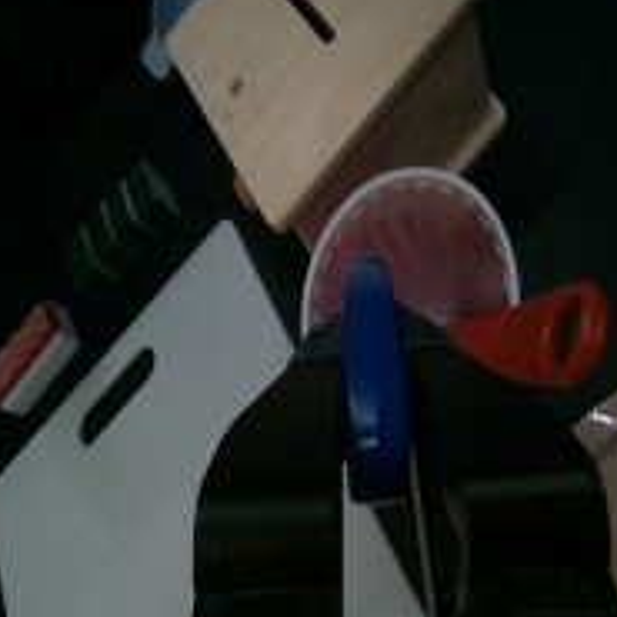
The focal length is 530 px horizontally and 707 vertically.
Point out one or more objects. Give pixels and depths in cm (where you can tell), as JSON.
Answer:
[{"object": "cup", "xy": [431, 235], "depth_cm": 27.1}, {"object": "blue utensil", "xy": [371, 381]}]

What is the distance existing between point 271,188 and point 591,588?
232mm

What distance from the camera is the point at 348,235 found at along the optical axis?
262 mm

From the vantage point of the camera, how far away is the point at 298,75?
0.950ft

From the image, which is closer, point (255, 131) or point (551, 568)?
point (551, 568)

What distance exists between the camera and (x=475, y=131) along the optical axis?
335 millimetres

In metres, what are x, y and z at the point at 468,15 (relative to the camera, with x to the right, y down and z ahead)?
(0.085, -0.118, 0.269)

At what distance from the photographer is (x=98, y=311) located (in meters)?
0.469

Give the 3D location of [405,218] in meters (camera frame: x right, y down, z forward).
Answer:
(0.050, -0.035, 0.267)

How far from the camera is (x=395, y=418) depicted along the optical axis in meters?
0.100

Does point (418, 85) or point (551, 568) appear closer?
point (551, 568)

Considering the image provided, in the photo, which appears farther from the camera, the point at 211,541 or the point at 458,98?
the point at 458,98

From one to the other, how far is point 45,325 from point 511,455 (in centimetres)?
44.3

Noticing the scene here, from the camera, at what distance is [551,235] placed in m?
0.318

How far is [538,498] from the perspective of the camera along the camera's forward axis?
0.232ft

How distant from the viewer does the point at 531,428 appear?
0.082m

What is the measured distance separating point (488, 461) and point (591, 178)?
0.295 m

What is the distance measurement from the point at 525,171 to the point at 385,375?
0.277 m
